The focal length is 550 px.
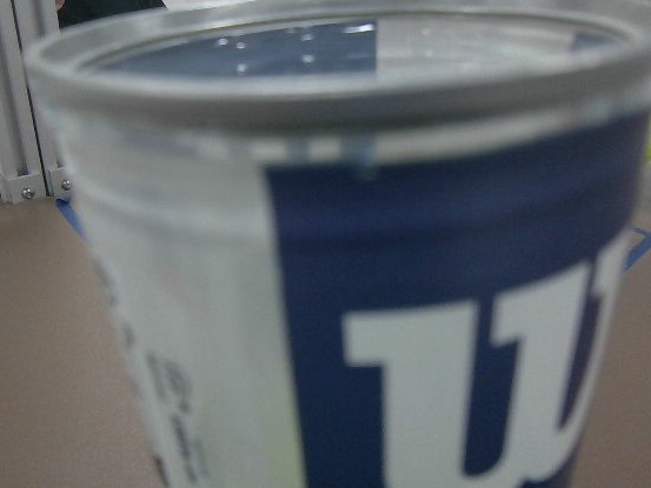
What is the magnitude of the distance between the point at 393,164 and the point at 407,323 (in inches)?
1.48

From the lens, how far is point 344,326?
12.7 centimetres

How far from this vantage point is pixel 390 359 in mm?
131

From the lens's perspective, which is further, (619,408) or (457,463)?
(619,408)

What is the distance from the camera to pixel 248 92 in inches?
4.75

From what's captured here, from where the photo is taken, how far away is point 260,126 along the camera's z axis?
0.12 m

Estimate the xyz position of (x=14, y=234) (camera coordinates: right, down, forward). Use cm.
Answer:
(-24.2, -0.7, 42.3)

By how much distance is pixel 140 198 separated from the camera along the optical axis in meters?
0.14

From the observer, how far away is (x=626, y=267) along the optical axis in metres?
0.46

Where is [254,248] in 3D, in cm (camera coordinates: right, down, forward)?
(-1.5, 0.1, 12.0)

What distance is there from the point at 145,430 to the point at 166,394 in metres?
0.13

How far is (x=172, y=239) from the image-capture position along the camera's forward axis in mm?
129

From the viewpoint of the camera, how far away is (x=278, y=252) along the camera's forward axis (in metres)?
0.12

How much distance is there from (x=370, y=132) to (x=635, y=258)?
0.43 meters

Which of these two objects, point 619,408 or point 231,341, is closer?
point 231,341

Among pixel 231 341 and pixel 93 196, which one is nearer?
pixel 93 196

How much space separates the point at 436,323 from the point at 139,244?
78 mm

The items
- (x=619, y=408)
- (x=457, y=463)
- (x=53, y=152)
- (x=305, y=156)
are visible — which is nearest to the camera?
(x=305, y=156)

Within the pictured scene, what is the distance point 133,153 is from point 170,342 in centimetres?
5.1

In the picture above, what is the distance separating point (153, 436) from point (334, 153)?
20.3cm

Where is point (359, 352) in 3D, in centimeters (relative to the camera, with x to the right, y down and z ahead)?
(0.8, 2.5, 12.9)

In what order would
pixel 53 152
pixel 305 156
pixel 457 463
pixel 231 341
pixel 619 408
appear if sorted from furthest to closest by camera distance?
1. pixel 53 152
2. pixel 619 408
3. pixel 231 341
4. pixel 457 463
5. pixel 305 156

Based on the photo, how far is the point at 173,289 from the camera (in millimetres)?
138
